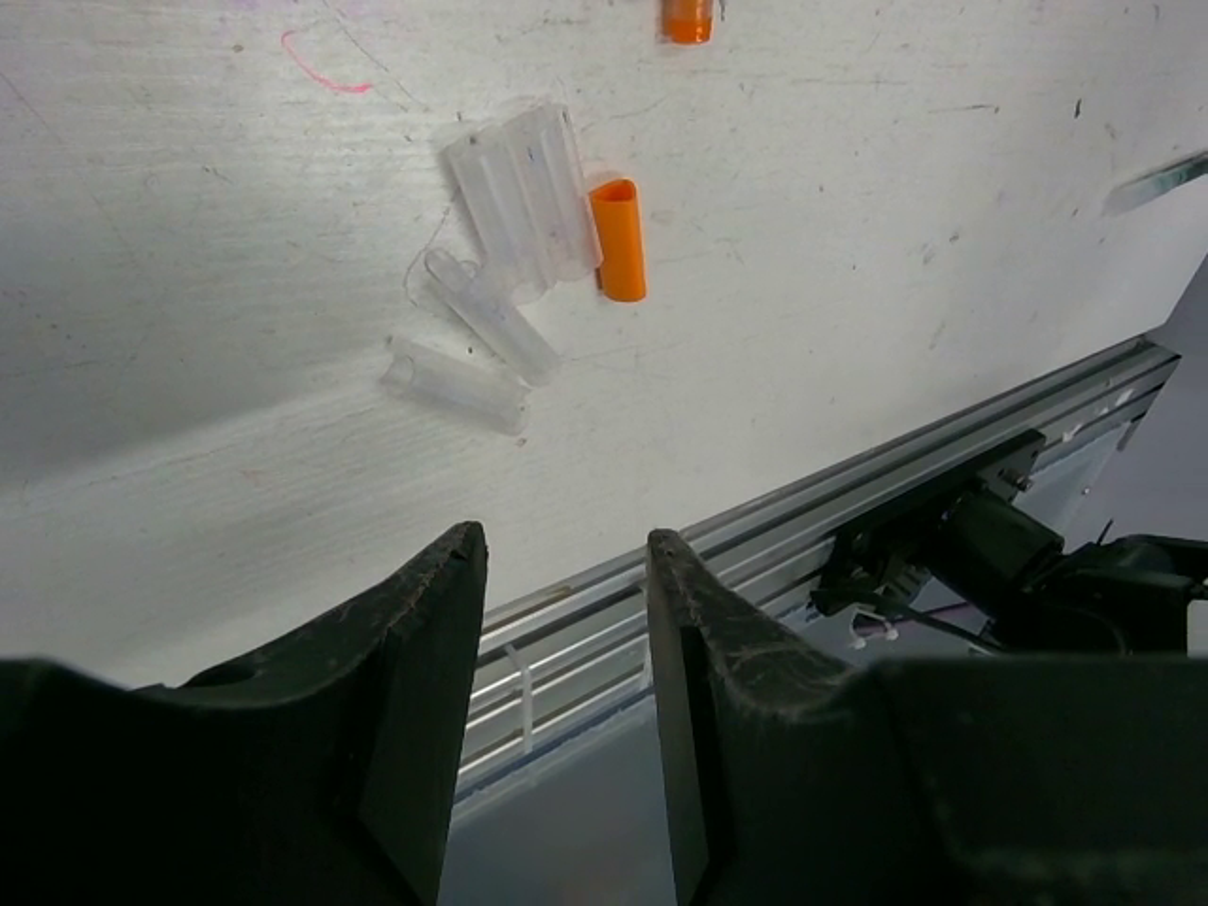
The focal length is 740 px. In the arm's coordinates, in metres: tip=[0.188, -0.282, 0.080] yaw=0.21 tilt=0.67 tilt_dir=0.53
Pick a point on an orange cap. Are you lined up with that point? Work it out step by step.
Orange cap: at (614, 202)
Where the gripper would land if lowered straight down: (423, 401)
Offset right in the picture ≈ 0.054 m
Offset up in the picture ≈ 0.042 m
Picture right, in the arm's axes = (cos(yaw), sin(yaw)) = (cos(0.21), sin(0.21)) = (0.978, 0.208)
Picture up, in the arm's axes = (-sin(yaw), cos(yaw)) = (-0.208, 0.978)
Move = offset right × picture right + offset up × picture up = 0.054 × (0.978, 0.208) + 0.042 × (-0.208, 0.978) = (0.044, 0.052) m
New position = tip + move = (0.188, -0.282) + (0.044, 0.052) = (0.232, -0.230) m
Length of the move = √(0.044² + 0.052²) = 0.068 m
Lined up (within 0.02 m)? 0.068 ≥ 0.02, so no
